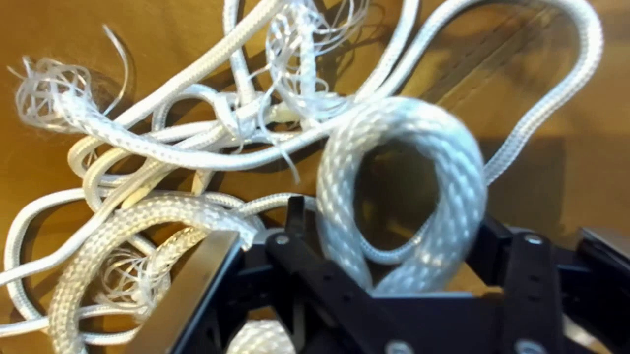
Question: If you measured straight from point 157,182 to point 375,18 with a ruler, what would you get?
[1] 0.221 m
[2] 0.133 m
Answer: [2] 0.133 m

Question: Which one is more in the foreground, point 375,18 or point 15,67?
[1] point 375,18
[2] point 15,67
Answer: [1] point 375,18

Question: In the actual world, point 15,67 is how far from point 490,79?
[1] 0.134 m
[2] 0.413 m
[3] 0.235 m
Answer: [3] 0.235 m

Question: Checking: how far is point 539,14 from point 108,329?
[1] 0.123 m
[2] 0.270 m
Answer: [2] 0.270 m

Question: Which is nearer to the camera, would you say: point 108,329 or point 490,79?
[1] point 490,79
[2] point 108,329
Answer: [1] point 490,79

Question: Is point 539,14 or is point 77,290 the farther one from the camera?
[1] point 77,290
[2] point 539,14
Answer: [1] point 77,290

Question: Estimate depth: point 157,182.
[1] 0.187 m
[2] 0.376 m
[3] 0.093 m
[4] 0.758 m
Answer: [1] 0.187 m

